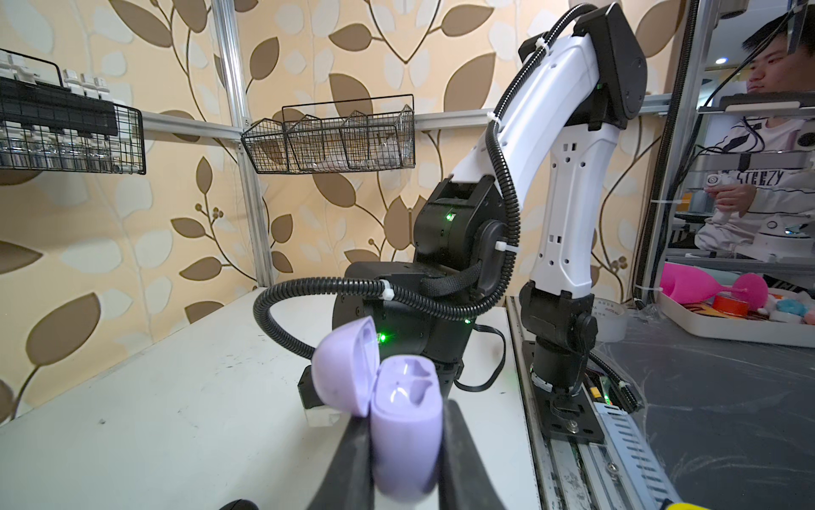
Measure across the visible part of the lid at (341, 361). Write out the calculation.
Real span ≈ 2.0 cm
Edge pixels: (313, 354), (377, 370)
Span in the image = √((377 − 313)² + (370 − 354)²) = 66 px
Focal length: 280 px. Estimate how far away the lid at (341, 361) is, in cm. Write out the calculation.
Depth = focal length × real span / span in the image = 280 × 2.0 / 66 = 8.5 cm
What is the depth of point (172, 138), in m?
0.63
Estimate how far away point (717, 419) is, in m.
0.36
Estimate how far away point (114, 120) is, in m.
0.39
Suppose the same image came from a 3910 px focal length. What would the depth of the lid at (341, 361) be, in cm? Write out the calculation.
Depth = focal length × real span / span in the image = 3910 × 2.0 / 66 = 118.5 cm
